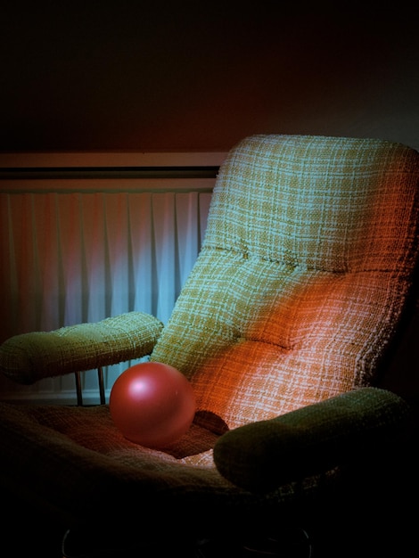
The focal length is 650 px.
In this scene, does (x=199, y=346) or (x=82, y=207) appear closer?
(x=199, y=346)

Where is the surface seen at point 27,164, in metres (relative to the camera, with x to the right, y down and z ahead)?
(-0.55, -0.34, 1.97)

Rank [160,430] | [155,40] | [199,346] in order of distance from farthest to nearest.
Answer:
[155,40] > [199,346] > [160,430]

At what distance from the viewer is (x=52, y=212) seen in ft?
6.75

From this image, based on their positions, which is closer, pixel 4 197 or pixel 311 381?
pixel 311 381

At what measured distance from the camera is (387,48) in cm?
194

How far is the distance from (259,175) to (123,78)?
65 centimetres

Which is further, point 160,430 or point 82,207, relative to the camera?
point 82,207

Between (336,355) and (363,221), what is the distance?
0.31 metres

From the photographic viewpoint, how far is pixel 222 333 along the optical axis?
159cm

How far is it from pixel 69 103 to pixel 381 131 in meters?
0.99

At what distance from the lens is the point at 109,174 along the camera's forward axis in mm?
2010

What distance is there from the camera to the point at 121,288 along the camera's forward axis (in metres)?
2.12

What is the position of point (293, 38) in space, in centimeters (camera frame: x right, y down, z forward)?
(25, -71, 193)

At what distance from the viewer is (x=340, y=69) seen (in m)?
1.98

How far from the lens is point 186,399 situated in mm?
1374

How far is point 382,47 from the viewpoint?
1.93m

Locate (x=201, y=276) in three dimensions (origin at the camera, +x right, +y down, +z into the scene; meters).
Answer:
(-0.02, -0.01, 1.66)

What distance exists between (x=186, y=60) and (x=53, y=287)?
82 cm

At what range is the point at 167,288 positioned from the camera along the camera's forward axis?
2113mm

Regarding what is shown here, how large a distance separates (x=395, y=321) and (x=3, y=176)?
129 cm

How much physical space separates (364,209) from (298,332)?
31 centimetres

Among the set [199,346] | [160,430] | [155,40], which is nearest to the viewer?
[160,430]
